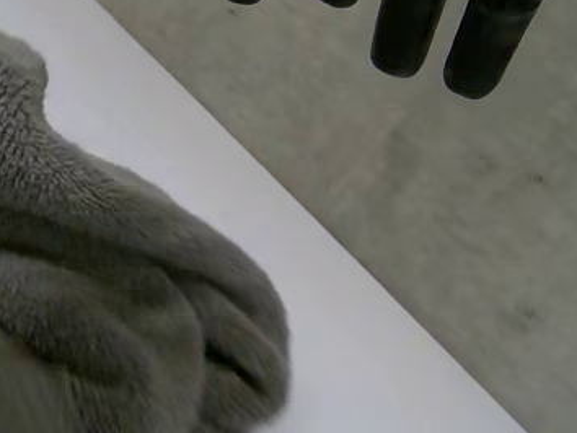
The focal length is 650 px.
Question: Measure the straight-line distance from the point at x=224, y=197 to the point at x=398, y=235. Measure in inches.
Answer: around 7.1 inches

Question: Range to the point at x=398, y=235, in inches?
Answer: around 25.1 inches

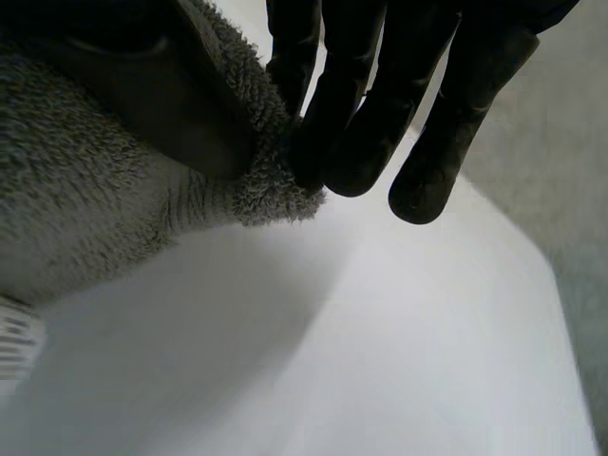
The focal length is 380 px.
Question: Measure the straight-line distance from the point at x=471, y=217 to the point at x=574, y=332. Measure in inches.
Answer: around 13.3 inches

Question: Range to the point at x=508, y=340, in inches?
Answer: around 13.3 inches

